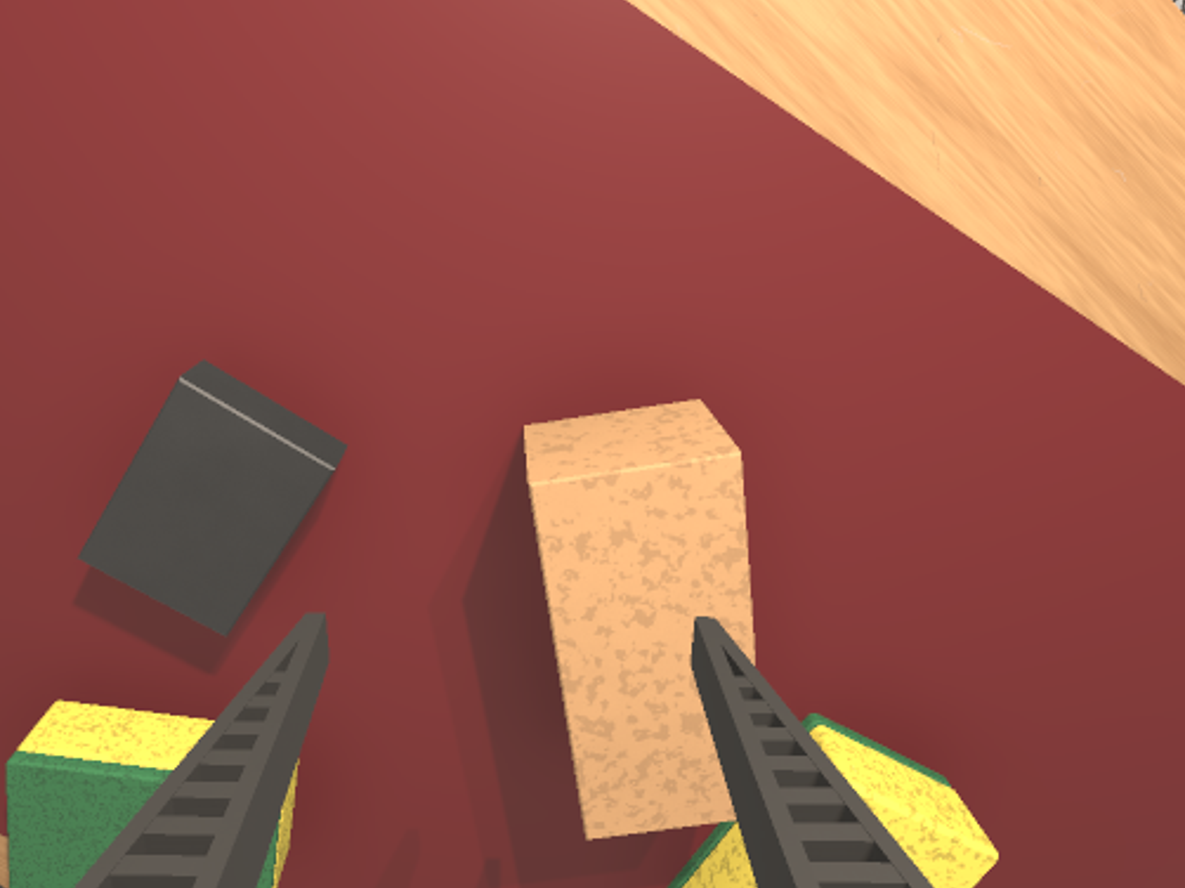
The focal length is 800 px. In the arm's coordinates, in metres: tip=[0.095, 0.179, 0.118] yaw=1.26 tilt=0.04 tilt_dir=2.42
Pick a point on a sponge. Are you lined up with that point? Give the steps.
Sponge: at (100, 792)
Spot straight below the gripper: (506, 451)
Gap right in the image: about -0.140 m
Gap up in the image: about -0.113 m
Image right, in the arm's axes = (cos(yaw), sin(yaw)) = (cos(1.26), sin(1.26)) = (0.306, 0.952)
Image up, in the arm's axes = (-sin(yaw), cos(yaw)) = (-0.952, 0.306)
Move = gap right * image right + gap up * image up = -0.140 * (0.306, 0.952) + (-0.113) * (-0.952, 0.306) = (0.065, -0.168) m
Goal = tip + move = (0.095, 0.179) + (0.065, -0.168) = (0.160, 0.011) m
Distance to move = sqrt(0.065^2 + (-0.168)^2) = 0.180 m
Lined up (within 0.02 m)? 0.180 >= 0.02, so no
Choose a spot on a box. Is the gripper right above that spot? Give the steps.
Box: at (636, 601)
Spot straight below the gripper: (506, 451)
Gap right in the image: about 0.037 m
Gap up in the image: about -0.028 m
Image right, in the arm's axes = (cos(yaw), sin(yaw)) = (cos(1.26), sin(1.26)) = (0.306, 0.952)
Image up, in the arm's axes = (-sin(yaw), cos(yaw)) = (-0.952, 0.306)
Move = gap right * image right + gap up * image up = 0.037 * (0.306, 0.952) + (-0.028) * (-0.952, 0.306) = (0.038, 0.027) m
Goal = tip + move = (0.095, 0.179) + (0.038, 0.027) = (0.133, 0.206) m
Distance to move = sqrt(0.038^2 + 0.027^2) = 0.047 m
Lined up (within 0.02 m)? 0.047 >= 0.02, so no
